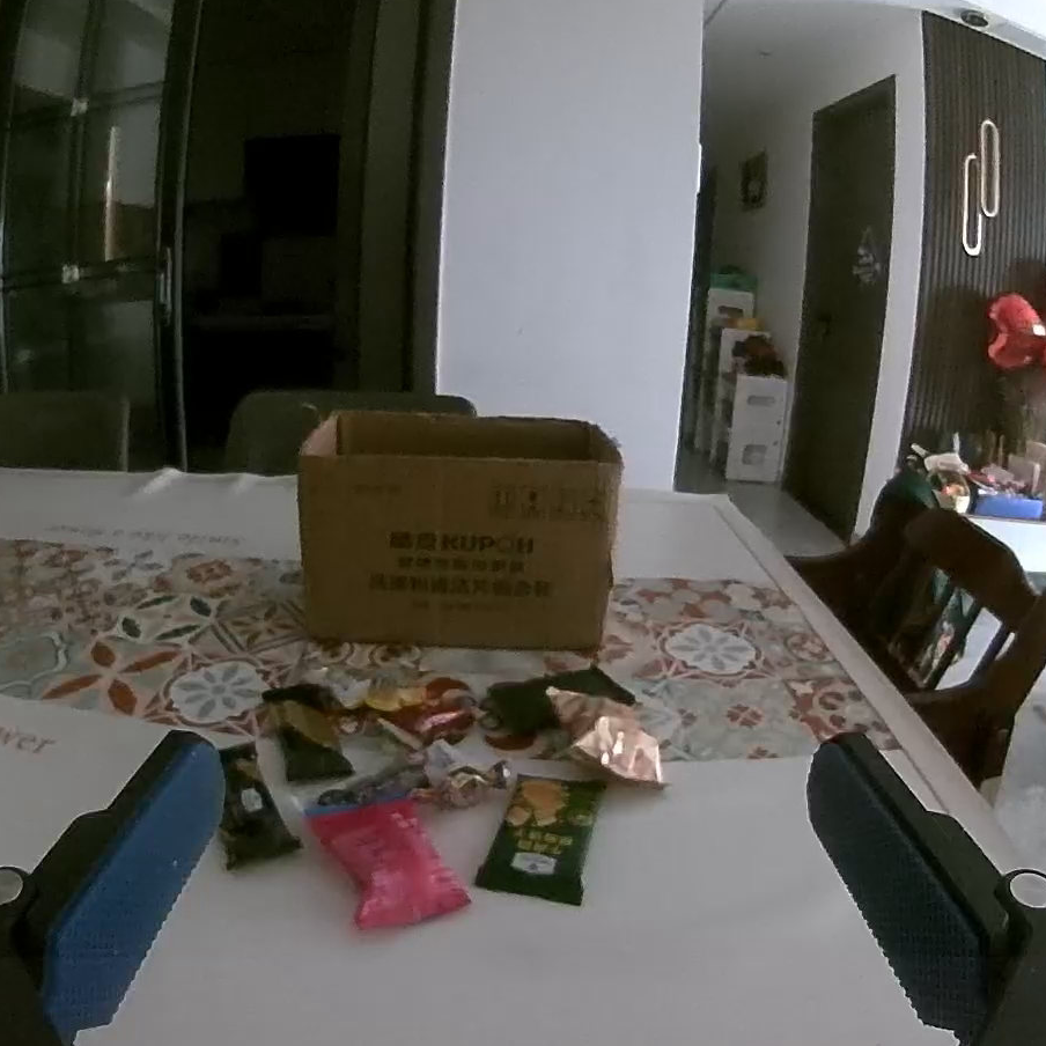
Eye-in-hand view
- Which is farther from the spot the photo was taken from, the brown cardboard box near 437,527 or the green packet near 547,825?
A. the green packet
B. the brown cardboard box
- B. the brown cardboard box
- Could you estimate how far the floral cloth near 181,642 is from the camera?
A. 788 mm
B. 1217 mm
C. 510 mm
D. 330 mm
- C. 510 mm
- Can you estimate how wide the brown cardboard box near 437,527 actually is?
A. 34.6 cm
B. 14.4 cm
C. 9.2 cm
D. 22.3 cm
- D. 22.3 cm
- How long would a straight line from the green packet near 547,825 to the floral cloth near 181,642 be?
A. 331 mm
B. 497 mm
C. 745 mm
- A. 331 mm
